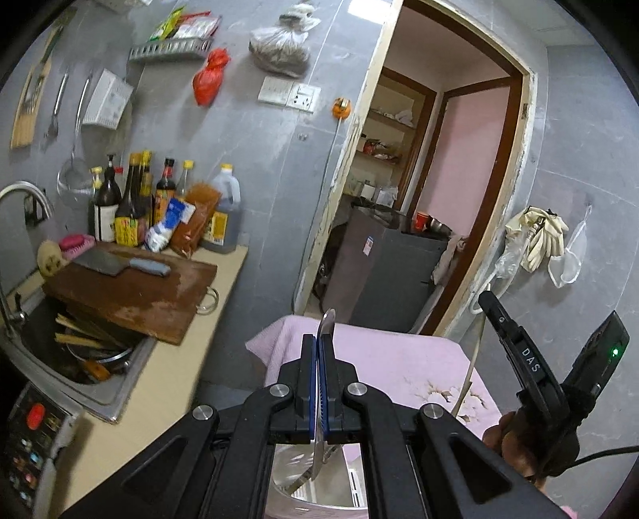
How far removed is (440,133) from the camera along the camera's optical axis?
1.54 m

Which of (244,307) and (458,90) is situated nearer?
(244,307)

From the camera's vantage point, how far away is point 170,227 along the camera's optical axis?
0.57 m

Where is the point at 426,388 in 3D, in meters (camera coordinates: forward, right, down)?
(0.434, 0.229, 0.227)

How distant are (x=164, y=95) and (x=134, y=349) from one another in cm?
74.5

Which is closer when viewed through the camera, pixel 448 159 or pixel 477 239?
pixel 477 239

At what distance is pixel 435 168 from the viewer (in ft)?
5.27

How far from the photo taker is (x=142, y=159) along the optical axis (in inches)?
21.66

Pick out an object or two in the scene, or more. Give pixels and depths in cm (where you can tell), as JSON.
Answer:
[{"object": "white container", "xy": [303, 489]}, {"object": "cleaver", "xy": [119, 266], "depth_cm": 41.5}, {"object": "wooden cutting board", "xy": [131, 292], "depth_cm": 37.2}, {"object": "open doorway", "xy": [419, 200], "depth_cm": 179.0}, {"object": "sink", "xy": [79, 351]}, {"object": "pink flowered cloth", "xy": [399, 359], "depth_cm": 49.2}]

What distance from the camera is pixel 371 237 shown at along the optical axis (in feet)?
4.28

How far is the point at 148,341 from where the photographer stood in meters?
0.32

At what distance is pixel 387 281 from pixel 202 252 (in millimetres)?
985

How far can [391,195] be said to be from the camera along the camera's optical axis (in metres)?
1.92

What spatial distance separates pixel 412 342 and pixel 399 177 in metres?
1.79

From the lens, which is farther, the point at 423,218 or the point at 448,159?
the point at 448,159

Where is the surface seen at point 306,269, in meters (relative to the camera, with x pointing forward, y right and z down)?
(0.848, -0.032, -0.031)

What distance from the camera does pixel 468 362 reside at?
53.4 centimetres

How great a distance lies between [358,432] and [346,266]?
151.8cm
